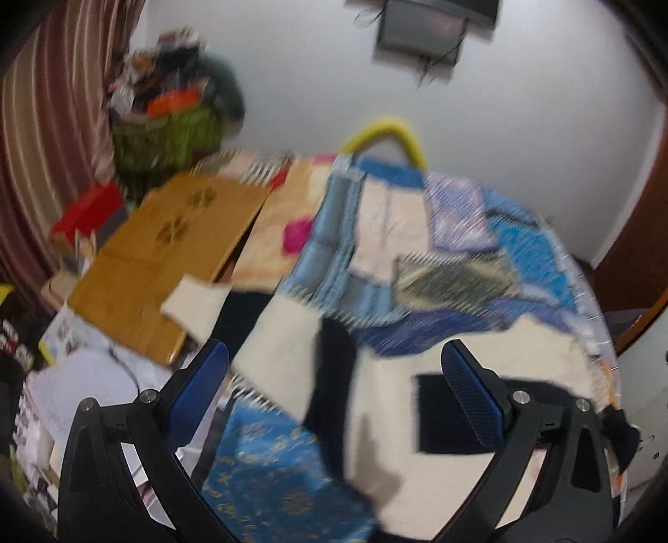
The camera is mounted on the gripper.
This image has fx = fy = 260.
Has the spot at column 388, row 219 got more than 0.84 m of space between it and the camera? No.
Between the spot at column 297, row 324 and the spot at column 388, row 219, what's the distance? 0.345 m.
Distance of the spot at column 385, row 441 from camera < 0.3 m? Yes.
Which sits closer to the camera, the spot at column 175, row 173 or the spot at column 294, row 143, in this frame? The spot at column 175, row 173.
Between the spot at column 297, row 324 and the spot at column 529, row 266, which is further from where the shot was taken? The spot at column 529, row 266.
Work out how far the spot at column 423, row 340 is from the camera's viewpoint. 0.300 m.
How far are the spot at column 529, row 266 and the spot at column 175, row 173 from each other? 1.491 m.
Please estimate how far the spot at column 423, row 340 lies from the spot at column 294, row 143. 1.397 m.
